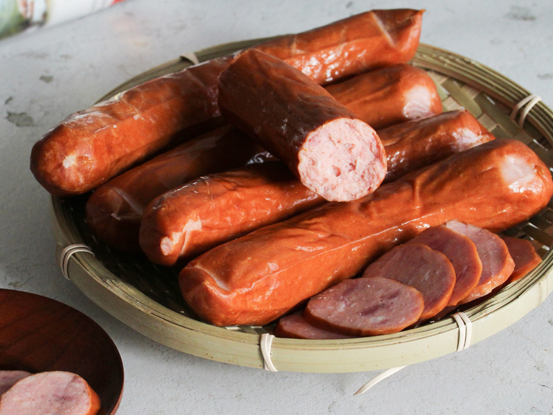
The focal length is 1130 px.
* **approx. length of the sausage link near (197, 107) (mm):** 196
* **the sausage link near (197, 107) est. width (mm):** 29
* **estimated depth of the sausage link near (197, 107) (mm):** 535
